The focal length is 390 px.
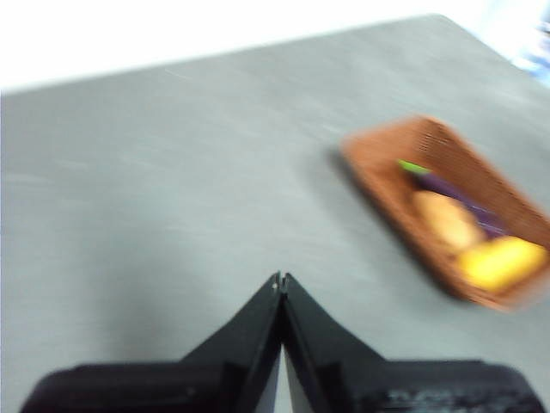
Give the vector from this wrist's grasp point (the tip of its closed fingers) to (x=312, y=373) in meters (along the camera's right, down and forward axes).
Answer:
(0.006, 0.006, -0.056)

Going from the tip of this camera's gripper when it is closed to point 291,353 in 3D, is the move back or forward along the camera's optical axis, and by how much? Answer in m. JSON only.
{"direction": "back", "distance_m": 0.031}

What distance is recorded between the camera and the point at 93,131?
24.17 inches

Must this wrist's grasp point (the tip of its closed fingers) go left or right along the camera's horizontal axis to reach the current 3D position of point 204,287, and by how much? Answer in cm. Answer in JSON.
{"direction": "left", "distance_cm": 9.3}

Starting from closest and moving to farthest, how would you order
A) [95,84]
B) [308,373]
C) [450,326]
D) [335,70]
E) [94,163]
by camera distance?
[308,373] < [450,326] < [94,163] < [95,84] < [335,70]

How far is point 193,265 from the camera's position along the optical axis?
0.488 m

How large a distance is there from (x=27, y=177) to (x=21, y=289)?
0.178m

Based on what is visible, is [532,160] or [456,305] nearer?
[456,305]

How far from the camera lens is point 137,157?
1.941ft

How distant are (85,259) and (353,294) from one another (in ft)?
1.089

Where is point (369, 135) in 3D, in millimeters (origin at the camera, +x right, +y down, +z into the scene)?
(131, -106, 578)

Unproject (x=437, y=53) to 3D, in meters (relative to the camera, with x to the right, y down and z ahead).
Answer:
(0.360, -0.353, 0.904)

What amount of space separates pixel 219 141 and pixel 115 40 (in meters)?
0.252

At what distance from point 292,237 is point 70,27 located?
478 mm

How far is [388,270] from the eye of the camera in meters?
0.519

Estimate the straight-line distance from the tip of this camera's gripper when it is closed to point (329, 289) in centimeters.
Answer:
37.1

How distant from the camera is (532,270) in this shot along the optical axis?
496mm

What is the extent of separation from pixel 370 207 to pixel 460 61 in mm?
531

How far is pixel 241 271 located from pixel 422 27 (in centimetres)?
82.2

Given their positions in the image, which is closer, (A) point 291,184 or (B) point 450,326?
(B) point 450,326

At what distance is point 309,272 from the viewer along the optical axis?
503 mm

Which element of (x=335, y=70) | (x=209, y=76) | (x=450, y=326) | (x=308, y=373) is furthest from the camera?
(x=335, y=70)

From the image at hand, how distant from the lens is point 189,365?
0.057m

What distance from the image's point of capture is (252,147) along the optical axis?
0.636 meters

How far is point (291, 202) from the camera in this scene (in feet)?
1.878

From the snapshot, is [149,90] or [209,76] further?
[209,76]

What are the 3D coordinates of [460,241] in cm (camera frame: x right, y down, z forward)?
(22.4, 4.3, 49.1)
